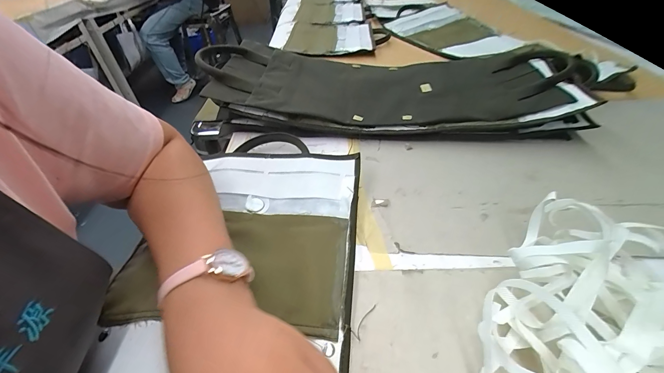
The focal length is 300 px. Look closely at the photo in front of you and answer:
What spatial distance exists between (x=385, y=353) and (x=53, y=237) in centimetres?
23.5

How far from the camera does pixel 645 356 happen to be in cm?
19.0

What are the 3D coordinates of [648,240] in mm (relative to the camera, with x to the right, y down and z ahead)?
(249, 43, 240)

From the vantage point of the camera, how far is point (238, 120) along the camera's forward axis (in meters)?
0.46

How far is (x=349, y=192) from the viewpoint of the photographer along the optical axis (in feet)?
1.15

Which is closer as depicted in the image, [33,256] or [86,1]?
[33,256]

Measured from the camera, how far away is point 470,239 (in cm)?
32.0

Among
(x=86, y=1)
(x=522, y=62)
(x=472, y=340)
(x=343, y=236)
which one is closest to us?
(x=472, y=340)

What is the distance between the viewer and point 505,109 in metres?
0.45

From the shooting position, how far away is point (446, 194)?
36.4 centimetres

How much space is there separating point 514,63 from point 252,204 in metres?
0.51

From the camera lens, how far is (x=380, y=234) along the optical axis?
32.5cm

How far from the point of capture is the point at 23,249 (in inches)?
6.42

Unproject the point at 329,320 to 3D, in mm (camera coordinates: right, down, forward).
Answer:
(-2, 110, 251)

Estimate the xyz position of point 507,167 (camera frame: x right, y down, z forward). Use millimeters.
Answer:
(230, -25, 401)

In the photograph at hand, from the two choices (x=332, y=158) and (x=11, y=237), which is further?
(x=332, y=158)

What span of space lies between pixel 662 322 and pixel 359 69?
563mm

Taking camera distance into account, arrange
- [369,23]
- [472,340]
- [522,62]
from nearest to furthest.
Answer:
[472,340] < [522,62] < [369,23]

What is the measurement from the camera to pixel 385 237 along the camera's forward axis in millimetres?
321

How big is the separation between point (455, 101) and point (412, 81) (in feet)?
0.39

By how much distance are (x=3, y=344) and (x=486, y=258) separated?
1.152 feet

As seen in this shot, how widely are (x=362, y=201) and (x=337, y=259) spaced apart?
8.8cm

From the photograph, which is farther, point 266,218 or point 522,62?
point 522,62
